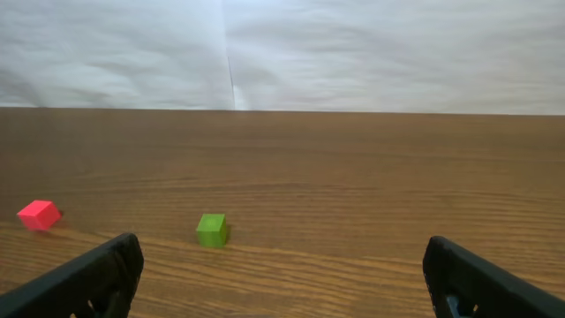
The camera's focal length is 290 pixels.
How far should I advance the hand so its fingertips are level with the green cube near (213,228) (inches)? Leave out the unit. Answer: 6.9
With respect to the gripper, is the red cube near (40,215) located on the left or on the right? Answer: left
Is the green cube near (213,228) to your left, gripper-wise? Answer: yes
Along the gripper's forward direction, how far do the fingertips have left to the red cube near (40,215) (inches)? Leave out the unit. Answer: 8.1
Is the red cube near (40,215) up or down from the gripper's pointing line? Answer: down
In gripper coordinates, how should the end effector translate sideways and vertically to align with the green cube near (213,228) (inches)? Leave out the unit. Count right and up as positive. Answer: -3.1, -5.7
